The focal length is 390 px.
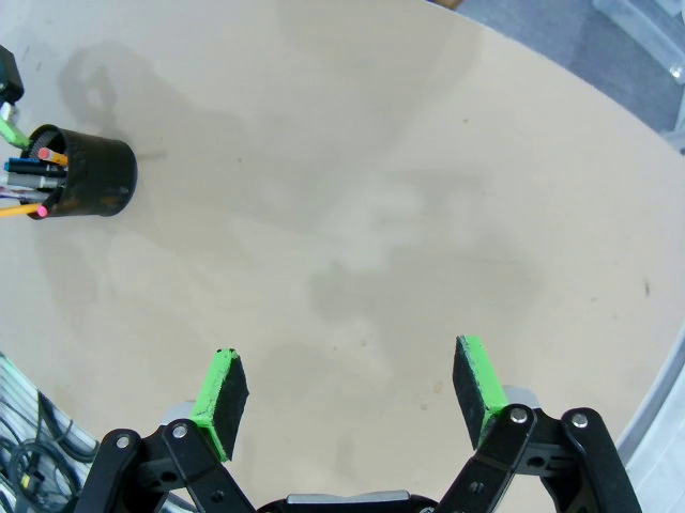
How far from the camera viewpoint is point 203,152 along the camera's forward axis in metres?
0.332

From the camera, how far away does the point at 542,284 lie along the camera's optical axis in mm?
309

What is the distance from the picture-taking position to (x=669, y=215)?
0.284 metres

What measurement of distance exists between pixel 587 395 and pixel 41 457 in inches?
37.91

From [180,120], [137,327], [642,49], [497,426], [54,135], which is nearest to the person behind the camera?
[497,426]

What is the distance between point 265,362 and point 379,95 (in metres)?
0.258

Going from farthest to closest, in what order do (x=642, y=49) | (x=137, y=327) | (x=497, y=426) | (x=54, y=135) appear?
(x=642, y=49) > (x=137, y=327) > (x=54, y=135) > (x=497, y=426)

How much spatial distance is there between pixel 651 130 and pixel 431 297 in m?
0.279

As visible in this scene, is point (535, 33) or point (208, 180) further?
point (535, 33)

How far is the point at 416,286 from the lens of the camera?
0.323 metres

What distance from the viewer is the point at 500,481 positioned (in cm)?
7.1

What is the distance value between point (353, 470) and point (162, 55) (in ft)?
1.519

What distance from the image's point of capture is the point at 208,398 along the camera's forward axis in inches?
4.23

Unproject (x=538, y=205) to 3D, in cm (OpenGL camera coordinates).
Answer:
(16.8, 5.0, -30.2)

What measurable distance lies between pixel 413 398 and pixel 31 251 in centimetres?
47.3

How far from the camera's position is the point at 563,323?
31.0 centimetres

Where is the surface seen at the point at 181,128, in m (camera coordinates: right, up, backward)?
(-0.153, 0.128, -0.332)

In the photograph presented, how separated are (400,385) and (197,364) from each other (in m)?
0.196

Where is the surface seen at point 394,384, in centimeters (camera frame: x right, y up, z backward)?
(4.6, -10.8, -33.4)

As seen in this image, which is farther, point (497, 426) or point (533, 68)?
point (533, 68)

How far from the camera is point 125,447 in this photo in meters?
0.083

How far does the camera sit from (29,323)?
385mm
